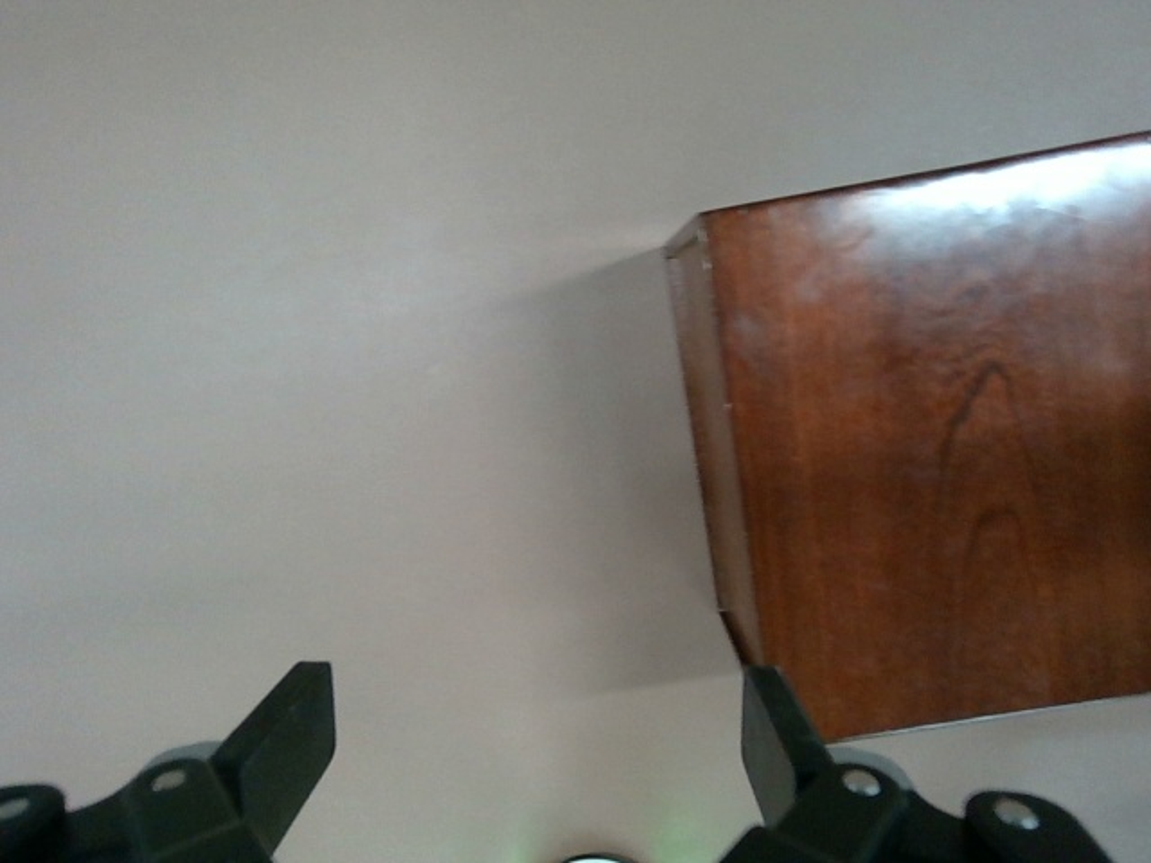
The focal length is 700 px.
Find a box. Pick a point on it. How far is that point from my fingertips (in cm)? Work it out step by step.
Where the fingertips would meet: pixel (537, 702), depth ≈ 16.4 cm
Box: pixel (936, 434), depth ≈ 41.4 cm
Ahead = object depth − fingertip depth = 41.4 − 16.4 = 25.0 cm
Right of the fingertips ≈ 22.2 cm
Down from the fingertips ≈ -6.5 cm
Total distance = √(ahead² + right² + down²) = √(25.0² + 22.2² + (-6.5)²) = 34.1 cm
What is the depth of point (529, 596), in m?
0.661
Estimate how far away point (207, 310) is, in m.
0.622
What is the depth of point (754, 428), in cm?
41.6
